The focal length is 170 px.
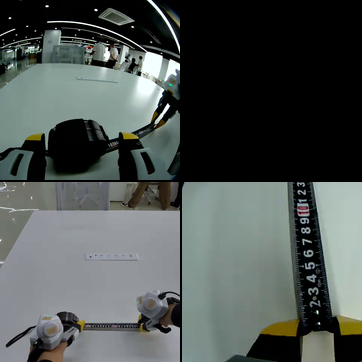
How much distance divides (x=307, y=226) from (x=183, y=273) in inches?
6.14

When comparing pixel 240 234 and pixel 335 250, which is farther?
pixel 240 234

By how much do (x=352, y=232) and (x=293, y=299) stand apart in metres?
0.079

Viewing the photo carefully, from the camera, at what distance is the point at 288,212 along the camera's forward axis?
0.152 m

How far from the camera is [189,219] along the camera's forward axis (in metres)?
0.194

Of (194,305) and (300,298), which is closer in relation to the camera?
(300,298)

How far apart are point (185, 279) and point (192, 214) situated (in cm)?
8.4

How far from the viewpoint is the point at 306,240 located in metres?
0.125

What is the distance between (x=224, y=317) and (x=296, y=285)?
0.083 m

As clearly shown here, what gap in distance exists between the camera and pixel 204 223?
0.601 feet

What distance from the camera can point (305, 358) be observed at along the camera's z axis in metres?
0.130

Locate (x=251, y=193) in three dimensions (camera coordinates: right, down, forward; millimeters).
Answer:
(-26, -85, 169)

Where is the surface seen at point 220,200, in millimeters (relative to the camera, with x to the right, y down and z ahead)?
(-67, -82, 182)

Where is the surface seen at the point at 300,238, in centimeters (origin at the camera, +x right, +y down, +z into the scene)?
(2.2, -2.6, 12.6)

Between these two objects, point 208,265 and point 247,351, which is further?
point 208,265

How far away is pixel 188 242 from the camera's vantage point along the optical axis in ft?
0.613

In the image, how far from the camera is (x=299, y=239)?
126mm

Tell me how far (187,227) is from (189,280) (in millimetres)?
68

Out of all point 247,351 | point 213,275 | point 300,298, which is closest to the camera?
point 300,298

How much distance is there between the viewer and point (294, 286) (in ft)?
0.453

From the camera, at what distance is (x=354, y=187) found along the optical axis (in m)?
0.135

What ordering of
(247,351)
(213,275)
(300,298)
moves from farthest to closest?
(213,275) > (247,351) > (300,298)

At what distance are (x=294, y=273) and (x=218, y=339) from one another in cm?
10.6
